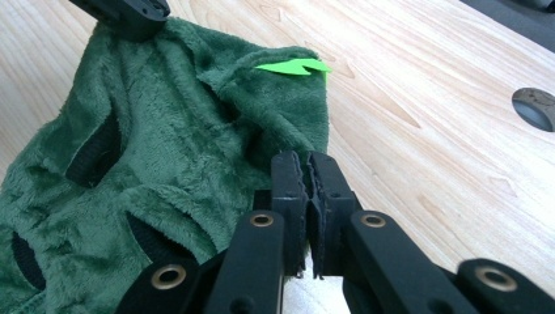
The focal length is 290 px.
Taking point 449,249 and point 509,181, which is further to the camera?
point 509,181

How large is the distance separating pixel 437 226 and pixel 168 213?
0.179 metres

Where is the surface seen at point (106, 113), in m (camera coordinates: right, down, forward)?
(-0.079, -0.020, 0.130)

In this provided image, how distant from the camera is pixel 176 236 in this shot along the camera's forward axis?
98 millimetres

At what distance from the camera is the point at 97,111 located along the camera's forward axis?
0.427 feet

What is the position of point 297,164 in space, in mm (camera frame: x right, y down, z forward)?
(7, 2, 94)

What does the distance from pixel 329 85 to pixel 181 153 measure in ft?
0.561

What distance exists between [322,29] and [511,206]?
0.222 meters

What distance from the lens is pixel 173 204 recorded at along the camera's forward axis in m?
0.103

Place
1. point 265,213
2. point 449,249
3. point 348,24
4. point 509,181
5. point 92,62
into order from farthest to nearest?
point 348,24
point 509,181
point 449,249
point 92,62
point 265,213

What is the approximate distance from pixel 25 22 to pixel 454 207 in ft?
1.334

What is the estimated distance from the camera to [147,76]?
0.449 ft

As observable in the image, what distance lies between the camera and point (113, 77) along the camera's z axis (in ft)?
0.450

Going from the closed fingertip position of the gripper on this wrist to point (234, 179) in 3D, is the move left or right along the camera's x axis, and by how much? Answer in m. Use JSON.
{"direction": "left", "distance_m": 0.025}

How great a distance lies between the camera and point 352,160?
217mm

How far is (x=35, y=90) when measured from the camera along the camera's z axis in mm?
232

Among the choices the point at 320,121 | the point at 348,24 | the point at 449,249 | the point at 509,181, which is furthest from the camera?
the point at 348,24

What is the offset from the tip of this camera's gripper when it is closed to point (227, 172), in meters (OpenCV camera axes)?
(-0.028, -0.001, -0.002)

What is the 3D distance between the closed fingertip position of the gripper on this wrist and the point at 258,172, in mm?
17

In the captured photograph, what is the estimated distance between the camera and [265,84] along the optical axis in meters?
0.116

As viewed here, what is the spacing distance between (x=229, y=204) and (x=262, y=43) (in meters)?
0.212

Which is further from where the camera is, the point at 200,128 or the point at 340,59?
the point at 340,59

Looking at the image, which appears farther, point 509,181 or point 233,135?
point 509,181

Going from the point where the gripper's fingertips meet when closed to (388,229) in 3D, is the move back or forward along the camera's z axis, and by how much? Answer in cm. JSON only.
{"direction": "back", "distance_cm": 4.6}

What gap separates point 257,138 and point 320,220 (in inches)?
2.04

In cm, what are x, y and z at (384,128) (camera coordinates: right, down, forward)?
(8.8, -2.3, 23.3)

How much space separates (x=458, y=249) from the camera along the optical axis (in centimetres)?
19.0
